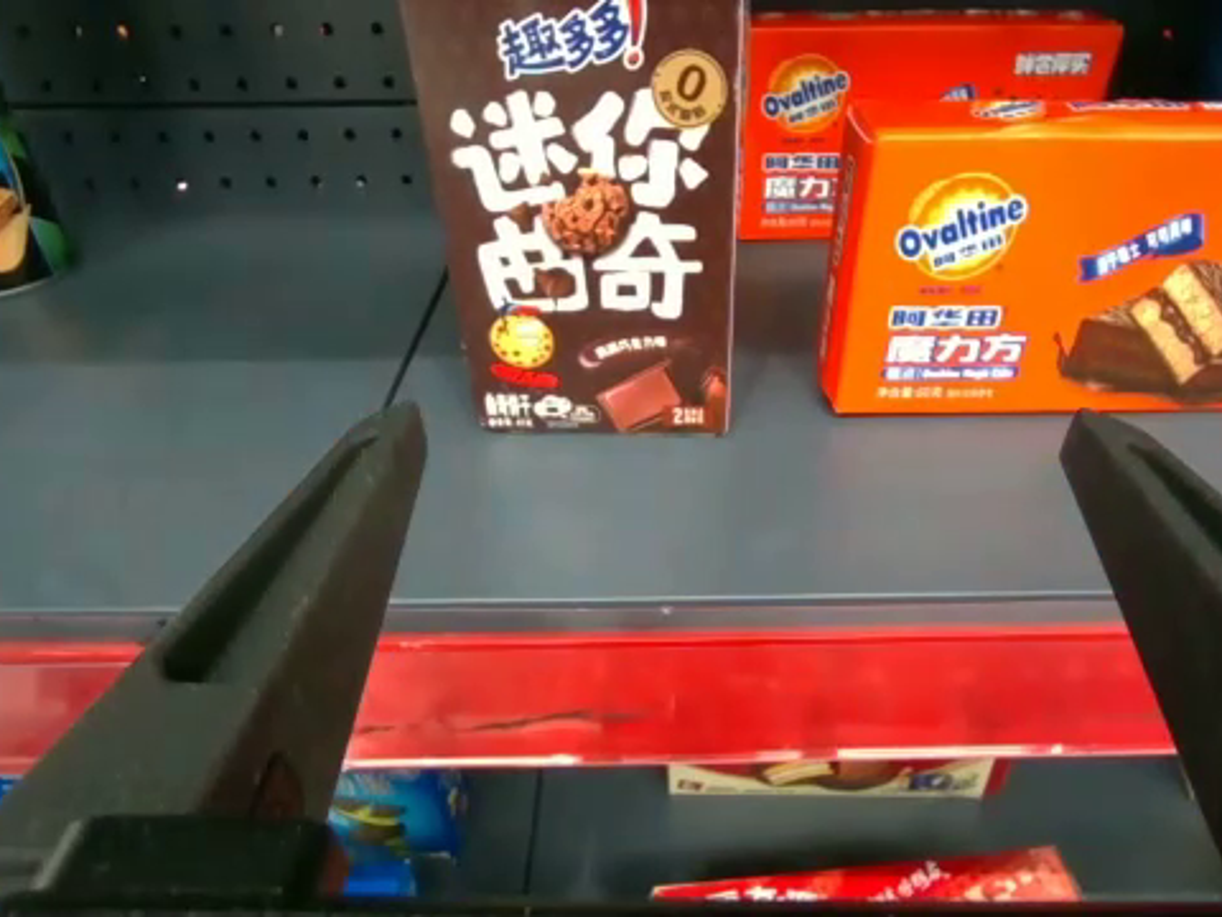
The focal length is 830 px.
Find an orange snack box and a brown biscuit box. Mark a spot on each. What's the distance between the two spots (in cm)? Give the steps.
Orange snack box: at (1103, 255), depth: about 26.1 cm
Brown biscuit box: at (574, 217), depth: about 24.3 cm
Gap across the image: about 16.4 cm
Depth gap = 26.1 - 24.3 = 1.8 cm
Distance = sqrt(gap across the image^2 + depth gap^2) = sqrt(16.4^2 + 1.8^2) = 16.5 cm
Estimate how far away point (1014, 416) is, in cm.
30.0
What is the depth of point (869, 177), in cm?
24.4
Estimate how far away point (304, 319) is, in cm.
36.9
